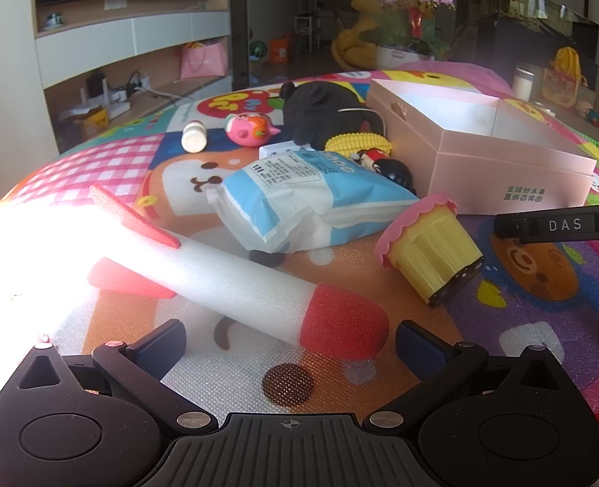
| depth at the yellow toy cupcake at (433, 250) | 15cm |
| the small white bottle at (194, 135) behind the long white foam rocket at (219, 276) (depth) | 16cm |
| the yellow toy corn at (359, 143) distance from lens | 28cm |
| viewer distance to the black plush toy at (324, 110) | 28cm |
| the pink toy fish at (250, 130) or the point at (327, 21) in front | the pink toy fish at (250, 130) |
